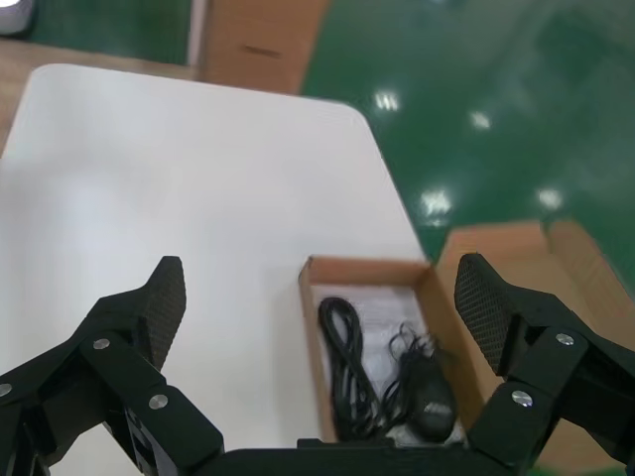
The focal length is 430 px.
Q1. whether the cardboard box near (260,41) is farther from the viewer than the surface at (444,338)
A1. Yes

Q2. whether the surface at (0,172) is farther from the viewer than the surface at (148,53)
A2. No

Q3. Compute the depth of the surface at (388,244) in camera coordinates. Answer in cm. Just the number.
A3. 57.8

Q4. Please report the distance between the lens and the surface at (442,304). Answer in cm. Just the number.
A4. 51.5

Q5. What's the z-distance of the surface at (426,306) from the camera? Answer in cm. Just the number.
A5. 54.0

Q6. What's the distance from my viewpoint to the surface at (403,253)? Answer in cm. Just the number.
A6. 57.5

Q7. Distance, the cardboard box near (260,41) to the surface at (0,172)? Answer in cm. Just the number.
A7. 77.0

